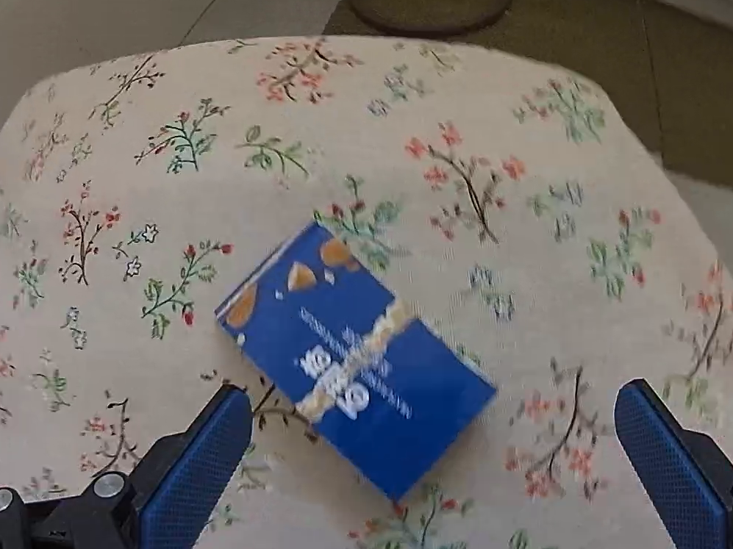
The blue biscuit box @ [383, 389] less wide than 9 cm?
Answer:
yes
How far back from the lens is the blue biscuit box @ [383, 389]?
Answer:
around 6.0 in
